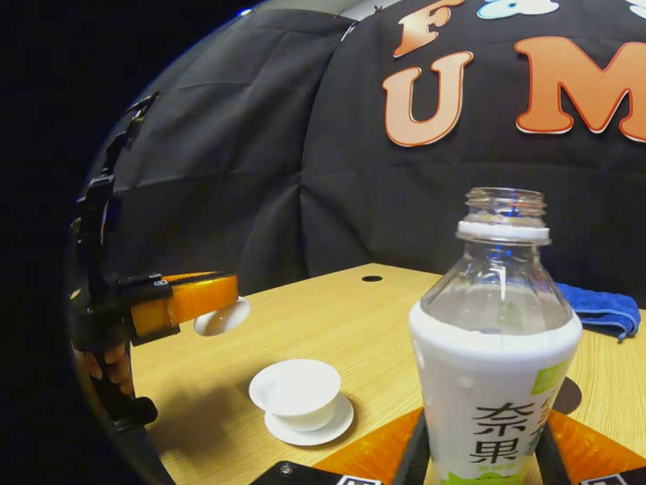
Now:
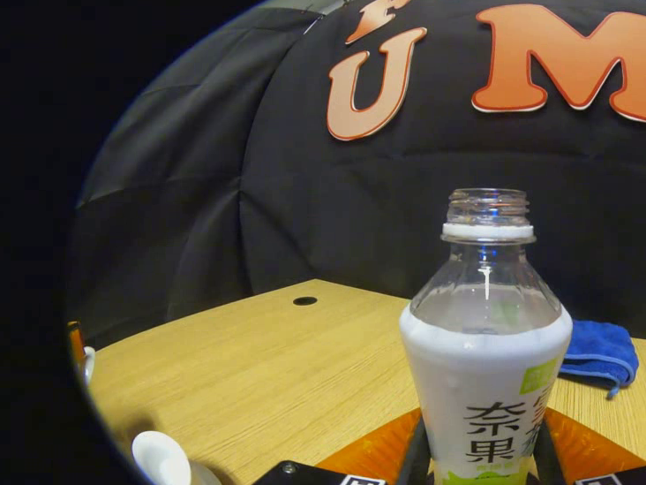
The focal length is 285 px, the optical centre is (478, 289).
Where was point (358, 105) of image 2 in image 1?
[417, 117]
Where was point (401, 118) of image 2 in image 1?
[457, 132]
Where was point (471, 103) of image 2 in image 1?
[516, 125]
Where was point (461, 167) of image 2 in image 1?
[506, 173]
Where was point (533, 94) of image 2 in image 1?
[562, 120]
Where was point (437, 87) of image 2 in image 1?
[487, 109]
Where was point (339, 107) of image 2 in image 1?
[397, 117]
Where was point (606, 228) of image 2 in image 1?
[616, 222]
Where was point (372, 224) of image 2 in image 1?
[431, 217]
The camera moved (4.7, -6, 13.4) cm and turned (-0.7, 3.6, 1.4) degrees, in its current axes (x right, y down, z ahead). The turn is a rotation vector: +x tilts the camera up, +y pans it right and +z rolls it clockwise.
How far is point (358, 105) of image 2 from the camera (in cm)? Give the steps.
In image 1: (417, 117)
Lens distortion: too large to triangulate
Depth ~ 44.7 cm
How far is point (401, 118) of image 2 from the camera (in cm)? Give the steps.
In image 1: (457, 132)
Lens distortion: too large to triangulate
Depth ~ 42.1 cm
